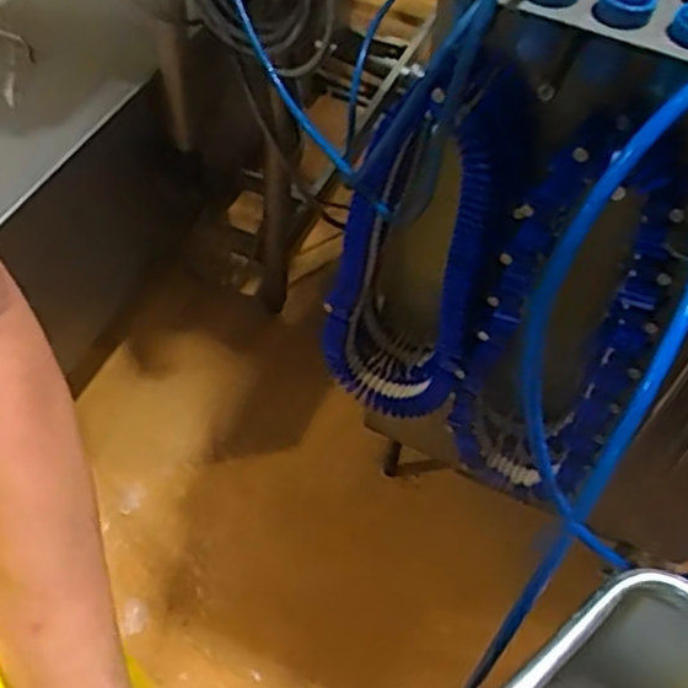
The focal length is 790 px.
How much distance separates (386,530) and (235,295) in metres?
0.602

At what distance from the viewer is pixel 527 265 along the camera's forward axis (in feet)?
2.404

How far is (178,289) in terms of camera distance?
1.677 metres

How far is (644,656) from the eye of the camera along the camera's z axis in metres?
0.863

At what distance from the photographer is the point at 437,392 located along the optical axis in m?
0.935

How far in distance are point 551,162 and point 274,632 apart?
3.056 ft

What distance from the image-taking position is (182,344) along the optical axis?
5.236 ft

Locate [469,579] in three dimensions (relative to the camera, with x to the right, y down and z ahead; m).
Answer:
(0.213, 0.398, 1.342)

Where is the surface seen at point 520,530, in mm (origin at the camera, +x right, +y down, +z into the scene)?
(307, 324, 1379)

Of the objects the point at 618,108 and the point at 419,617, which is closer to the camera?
the point at 618,108

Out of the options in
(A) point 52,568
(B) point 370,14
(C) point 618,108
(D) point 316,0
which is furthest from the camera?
(B) point 370,14

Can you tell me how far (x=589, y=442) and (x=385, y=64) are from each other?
1461 millimetres

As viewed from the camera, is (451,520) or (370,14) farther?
(370,14)

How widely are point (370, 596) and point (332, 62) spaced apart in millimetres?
1442

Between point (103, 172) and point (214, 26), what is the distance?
59.9 cm

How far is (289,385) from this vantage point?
1.590 m

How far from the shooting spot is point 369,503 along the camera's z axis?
1451mm

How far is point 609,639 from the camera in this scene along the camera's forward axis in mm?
879

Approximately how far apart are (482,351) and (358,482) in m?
0.683

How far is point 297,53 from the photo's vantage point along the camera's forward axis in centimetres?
121.3

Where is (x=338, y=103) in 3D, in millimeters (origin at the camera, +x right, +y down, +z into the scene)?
(-15, -648, 2130)

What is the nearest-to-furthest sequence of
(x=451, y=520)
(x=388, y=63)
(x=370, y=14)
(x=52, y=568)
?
(x=52, y=568) < (x=451, y=520) < (x=388, y=63) < (x=370, y=14)
